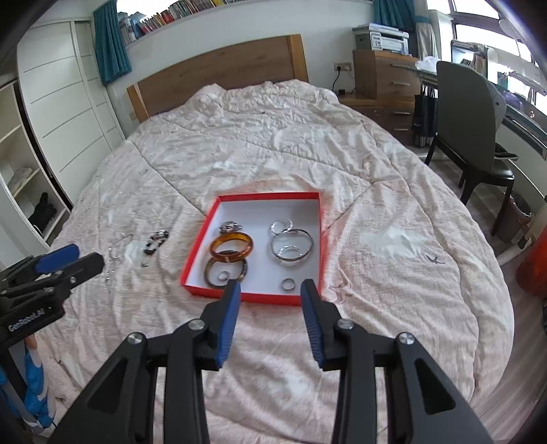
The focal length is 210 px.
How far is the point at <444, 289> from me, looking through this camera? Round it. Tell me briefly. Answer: Maybe 22 centimeters.
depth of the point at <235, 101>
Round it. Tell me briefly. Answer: The camera is 110 centimeters from the point at <235, 101>.
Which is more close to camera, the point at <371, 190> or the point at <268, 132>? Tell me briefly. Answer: That would be the point at <371, 190>.
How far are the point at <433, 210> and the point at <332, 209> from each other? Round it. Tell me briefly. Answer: That's roughly 21 centimeters.
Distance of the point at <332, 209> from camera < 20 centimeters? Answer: No.
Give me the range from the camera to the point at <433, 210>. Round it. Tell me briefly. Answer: Maybe 32 centimeters.
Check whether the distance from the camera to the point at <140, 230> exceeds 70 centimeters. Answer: No.
